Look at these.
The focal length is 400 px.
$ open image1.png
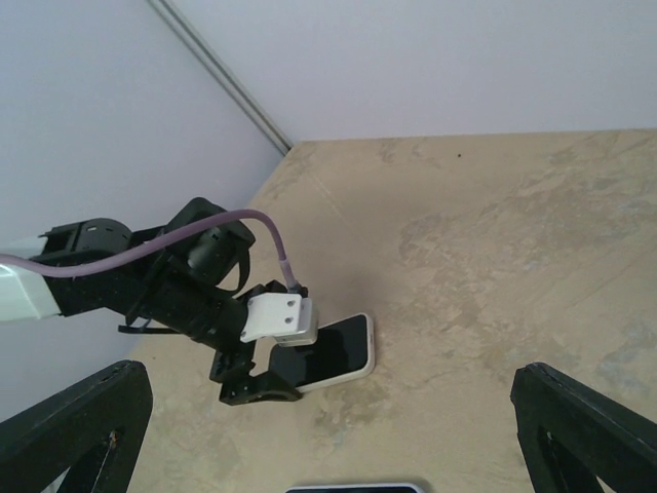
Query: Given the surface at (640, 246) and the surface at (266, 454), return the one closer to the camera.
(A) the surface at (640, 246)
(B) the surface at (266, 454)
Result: A
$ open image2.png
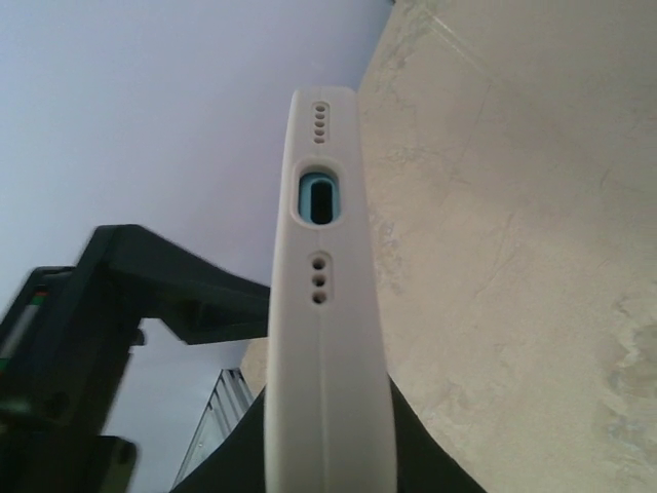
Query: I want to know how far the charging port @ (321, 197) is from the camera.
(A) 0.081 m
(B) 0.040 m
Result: A
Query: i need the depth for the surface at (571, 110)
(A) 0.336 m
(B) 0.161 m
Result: A
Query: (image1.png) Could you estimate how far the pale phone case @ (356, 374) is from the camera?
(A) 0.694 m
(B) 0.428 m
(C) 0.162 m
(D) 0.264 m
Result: B
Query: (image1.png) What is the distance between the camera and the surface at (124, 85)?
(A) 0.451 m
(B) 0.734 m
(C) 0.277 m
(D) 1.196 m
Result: B
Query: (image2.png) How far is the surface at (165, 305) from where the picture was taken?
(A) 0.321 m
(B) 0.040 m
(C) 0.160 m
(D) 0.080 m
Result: C
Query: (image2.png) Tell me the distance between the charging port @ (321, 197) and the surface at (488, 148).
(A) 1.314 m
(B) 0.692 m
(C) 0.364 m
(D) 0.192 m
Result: C
